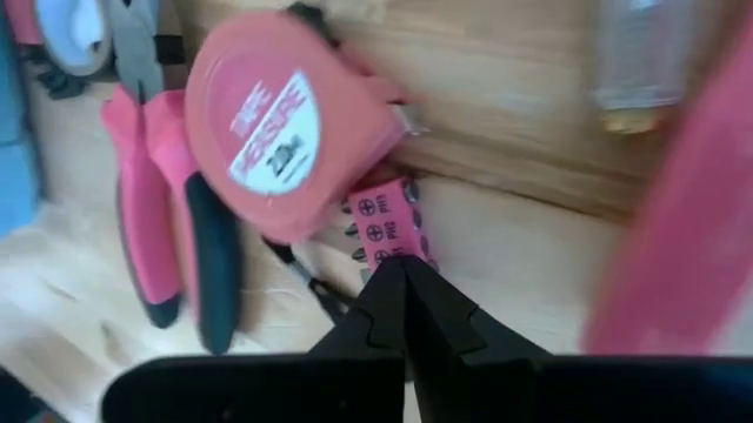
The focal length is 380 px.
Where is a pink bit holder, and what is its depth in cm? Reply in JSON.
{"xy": [387, 223], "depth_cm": 10.4}
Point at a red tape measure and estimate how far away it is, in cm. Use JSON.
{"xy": [284, 122], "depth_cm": 9.6}
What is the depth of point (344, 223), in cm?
11.9
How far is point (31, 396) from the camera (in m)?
0.319
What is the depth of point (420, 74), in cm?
9.5
